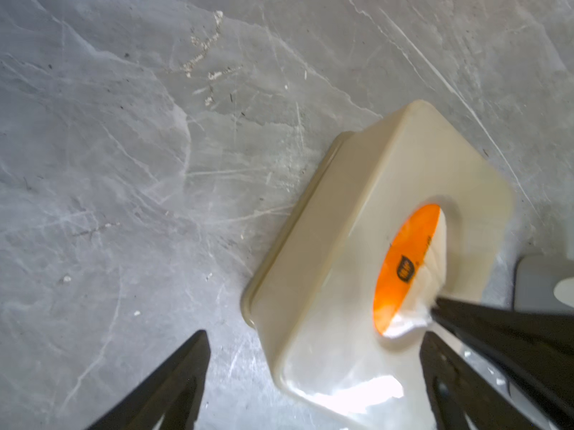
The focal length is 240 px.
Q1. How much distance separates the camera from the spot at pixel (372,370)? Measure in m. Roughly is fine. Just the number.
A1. 0.14

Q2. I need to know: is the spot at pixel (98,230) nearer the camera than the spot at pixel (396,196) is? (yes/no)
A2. No.

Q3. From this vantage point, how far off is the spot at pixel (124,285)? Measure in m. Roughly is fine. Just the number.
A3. 0.19

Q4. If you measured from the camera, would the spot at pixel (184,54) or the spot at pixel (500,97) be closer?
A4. spot at pixel (184,54)

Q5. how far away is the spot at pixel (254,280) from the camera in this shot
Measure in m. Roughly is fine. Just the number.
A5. 0.21

